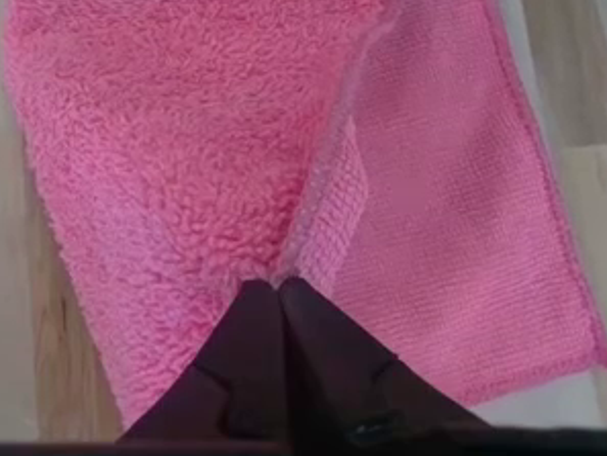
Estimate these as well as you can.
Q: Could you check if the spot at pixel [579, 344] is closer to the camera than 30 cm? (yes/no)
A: yes
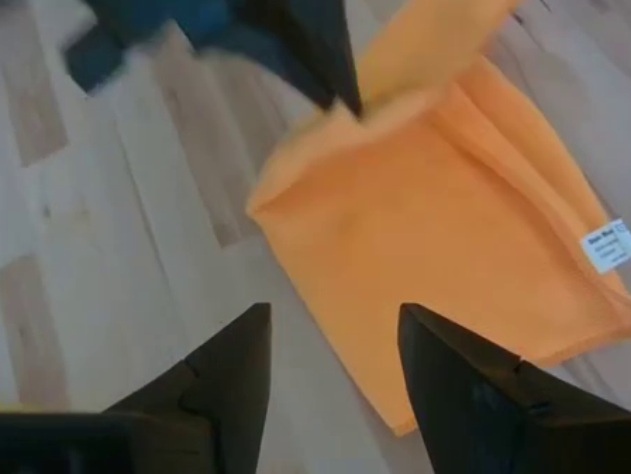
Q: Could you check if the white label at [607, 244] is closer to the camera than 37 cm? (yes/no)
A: yes
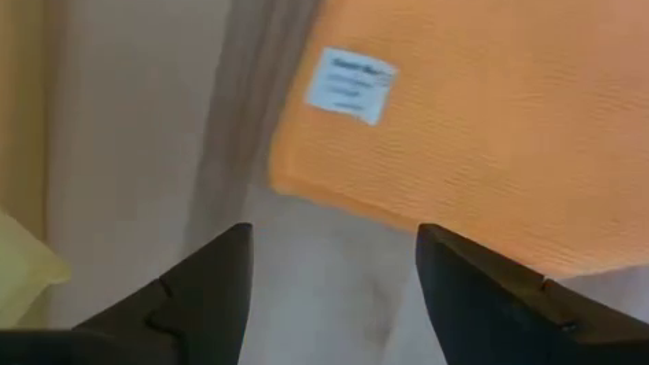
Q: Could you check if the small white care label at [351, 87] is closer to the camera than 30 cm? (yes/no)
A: yes
